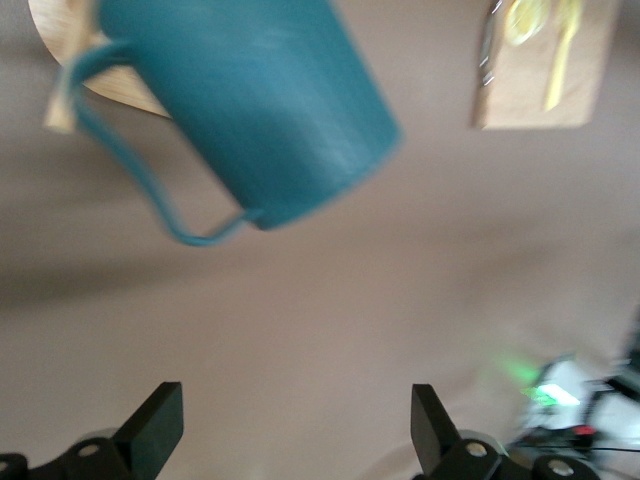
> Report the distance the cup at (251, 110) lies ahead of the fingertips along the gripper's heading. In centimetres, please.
The cup at (251, 110) lies ahead of the gripper tips, along the gripper axis, by 1.2 cm.
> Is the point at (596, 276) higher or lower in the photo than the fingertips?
The point at (596, 276) is higher in the photo.
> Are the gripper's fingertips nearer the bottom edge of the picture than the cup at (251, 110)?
Yes.
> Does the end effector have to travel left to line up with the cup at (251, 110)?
yes
